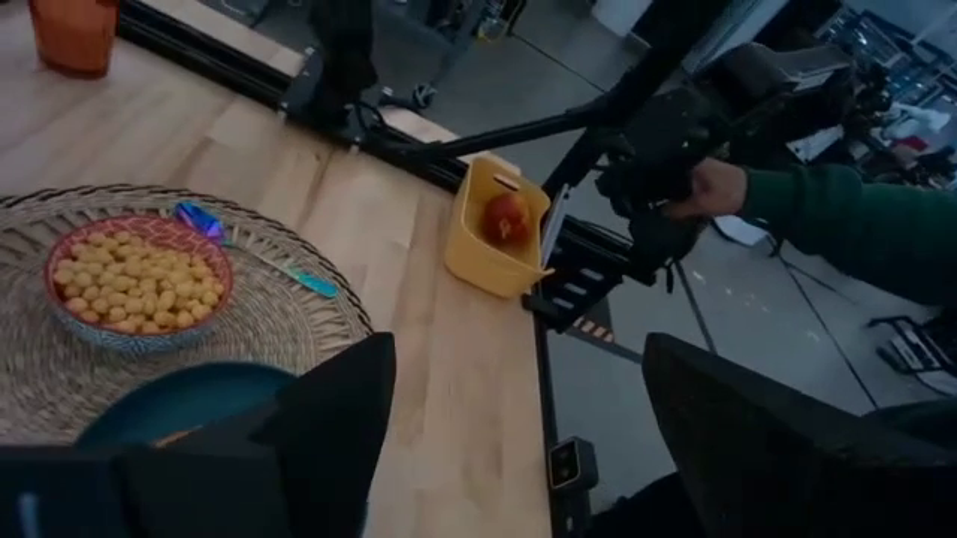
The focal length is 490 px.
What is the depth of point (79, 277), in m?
0.345
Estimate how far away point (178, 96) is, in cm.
60.7
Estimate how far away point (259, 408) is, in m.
0.069
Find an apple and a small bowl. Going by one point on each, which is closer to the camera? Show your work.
Apple: at (506, 215), depth ≈ 72.3 cm
Small bowl: at (165, 232), depth ≈ 41.2 cm
Compare the depths: 41.2 < 72.3
Closer to the camera: small bowl
